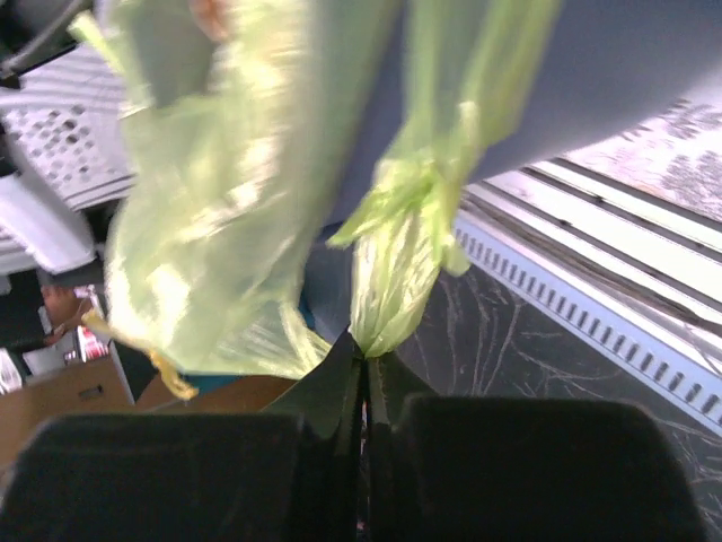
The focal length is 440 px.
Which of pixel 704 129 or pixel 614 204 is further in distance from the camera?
pixel 614 204

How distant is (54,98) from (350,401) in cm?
79.7

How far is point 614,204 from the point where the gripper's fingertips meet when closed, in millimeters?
262

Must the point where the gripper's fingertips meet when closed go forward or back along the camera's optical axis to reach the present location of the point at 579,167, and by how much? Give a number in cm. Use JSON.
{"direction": "forward", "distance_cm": 19.0}

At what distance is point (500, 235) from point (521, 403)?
1.336 ft

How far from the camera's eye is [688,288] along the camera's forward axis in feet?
0.957

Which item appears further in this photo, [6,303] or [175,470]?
[6,303]

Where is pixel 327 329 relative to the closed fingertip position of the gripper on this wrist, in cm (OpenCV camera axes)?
(-7.0, 8.5, 72.5)

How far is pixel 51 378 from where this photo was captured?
3271 mm

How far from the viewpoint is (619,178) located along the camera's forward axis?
12.27 inches

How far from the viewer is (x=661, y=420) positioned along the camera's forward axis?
33.3cm

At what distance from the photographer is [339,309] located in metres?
0.800

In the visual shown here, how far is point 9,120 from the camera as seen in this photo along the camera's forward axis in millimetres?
640

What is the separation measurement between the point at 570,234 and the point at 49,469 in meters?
0.380

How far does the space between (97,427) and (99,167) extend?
0.849 m

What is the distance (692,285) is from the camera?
289mm

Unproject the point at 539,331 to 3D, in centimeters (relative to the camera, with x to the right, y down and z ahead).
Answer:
(16.6, 5.1, 41.1)

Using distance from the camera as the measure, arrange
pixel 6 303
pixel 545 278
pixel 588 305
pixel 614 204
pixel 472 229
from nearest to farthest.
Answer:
pixel 614 204 → pixel 588 305 → pixel 545 278 → pixel 472 229 → pixel 6 303

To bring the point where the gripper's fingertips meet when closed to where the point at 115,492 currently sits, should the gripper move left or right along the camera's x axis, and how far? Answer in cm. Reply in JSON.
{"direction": "left", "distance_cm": 1.7}

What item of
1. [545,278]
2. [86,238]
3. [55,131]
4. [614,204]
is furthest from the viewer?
[55,131]

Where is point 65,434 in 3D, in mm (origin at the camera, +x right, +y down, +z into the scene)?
(-23, 12, 34)

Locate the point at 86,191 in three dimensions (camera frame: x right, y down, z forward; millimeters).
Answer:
(-475, -147, 745)

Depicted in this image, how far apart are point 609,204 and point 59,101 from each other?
76.4cm

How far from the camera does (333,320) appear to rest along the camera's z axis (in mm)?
837

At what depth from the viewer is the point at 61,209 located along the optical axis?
19.61 inches

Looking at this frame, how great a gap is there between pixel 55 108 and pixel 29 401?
131.12 inches

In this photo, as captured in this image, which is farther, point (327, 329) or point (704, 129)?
point (327, 329)
